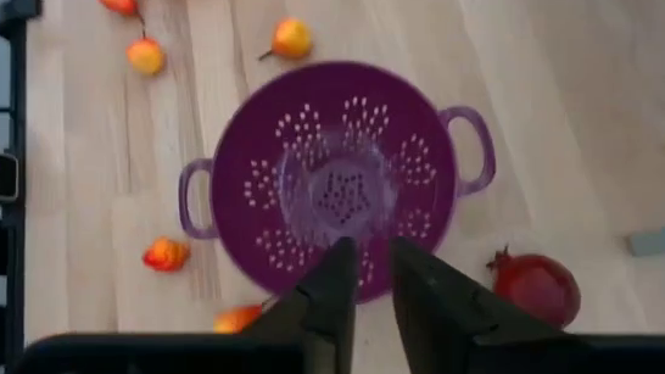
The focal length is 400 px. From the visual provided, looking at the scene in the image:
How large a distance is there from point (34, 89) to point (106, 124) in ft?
0.329

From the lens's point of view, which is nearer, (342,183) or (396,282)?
(396,282)

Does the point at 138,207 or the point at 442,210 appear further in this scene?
the point at 138,207

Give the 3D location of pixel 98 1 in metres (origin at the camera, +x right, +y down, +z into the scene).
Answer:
(-0.238, -0.188, 0.396)

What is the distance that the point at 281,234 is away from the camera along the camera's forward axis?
0.280 m

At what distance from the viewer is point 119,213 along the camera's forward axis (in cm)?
34.0

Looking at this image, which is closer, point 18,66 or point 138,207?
point 138,207

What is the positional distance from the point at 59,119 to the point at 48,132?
16mm

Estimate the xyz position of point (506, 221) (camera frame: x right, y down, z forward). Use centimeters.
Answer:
(12.3, 2.4, 27.9)

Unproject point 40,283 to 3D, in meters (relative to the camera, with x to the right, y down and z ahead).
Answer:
(-0.255, 0.084, 0.341)

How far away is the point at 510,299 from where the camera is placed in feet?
0.770

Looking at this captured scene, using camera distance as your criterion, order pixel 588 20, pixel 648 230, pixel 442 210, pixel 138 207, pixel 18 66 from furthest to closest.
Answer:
pixel 18 66 → pixel 138 207 → pixel 588 20 → pixel 648 230 → pixel 442 210

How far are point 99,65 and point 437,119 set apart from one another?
33.2cm

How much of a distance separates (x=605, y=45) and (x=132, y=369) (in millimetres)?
358

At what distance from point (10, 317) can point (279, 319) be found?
0.399 m

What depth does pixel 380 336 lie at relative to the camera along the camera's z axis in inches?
11.06

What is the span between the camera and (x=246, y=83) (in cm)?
34.1

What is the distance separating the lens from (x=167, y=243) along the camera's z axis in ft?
1.002

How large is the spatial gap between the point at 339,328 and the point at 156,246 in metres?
0.280

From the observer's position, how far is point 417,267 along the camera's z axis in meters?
0.083

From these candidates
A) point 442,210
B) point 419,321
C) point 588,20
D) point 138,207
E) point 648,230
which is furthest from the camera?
point 138,207

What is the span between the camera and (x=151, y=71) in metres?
0.353

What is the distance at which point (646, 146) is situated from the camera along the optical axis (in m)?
0.270
